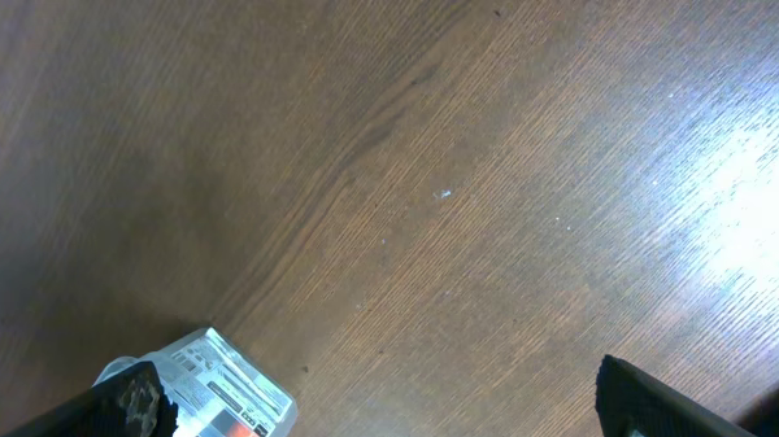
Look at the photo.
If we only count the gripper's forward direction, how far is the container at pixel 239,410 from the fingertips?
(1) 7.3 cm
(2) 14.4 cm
(2)

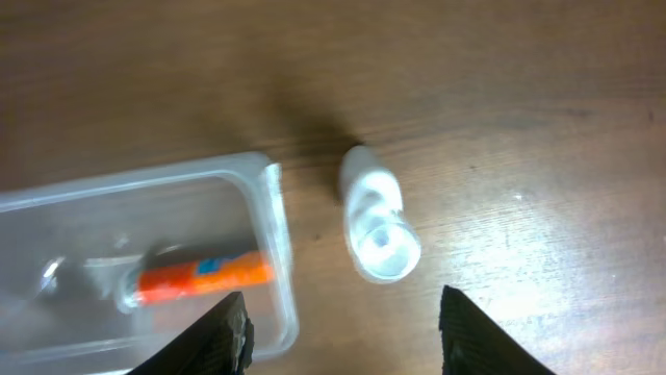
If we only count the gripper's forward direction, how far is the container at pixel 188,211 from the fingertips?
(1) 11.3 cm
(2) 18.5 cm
(2)

